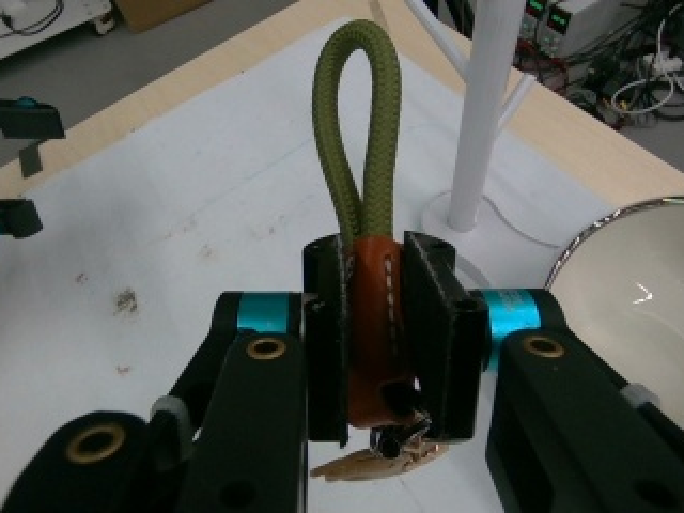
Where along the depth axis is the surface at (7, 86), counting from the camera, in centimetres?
159.8 centimetres
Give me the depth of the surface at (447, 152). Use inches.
15.4 inches
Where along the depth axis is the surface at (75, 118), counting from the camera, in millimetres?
1464 millimetres
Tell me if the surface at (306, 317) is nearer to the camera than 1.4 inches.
no
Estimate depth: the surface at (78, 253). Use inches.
15.3 inches
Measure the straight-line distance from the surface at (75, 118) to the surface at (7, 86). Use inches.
15.3 inches
